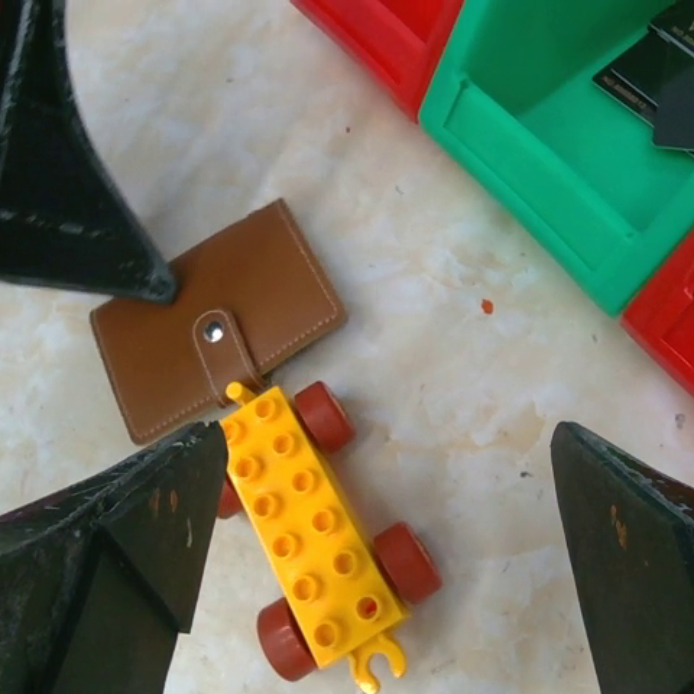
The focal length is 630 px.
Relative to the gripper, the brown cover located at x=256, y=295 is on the left.
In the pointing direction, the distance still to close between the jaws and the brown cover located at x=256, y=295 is 11.1 cm.
